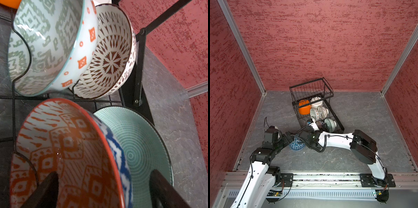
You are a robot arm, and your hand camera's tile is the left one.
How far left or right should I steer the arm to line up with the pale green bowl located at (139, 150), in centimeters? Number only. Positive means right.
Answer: +4.1
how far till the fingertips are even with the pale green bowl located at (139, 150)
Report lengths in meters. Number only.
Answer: 0.050
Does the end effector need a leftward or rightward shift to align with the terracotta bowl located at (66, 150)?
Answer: left
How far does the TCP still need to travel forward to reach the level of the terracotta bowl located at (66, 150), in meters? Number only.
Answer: 0.047
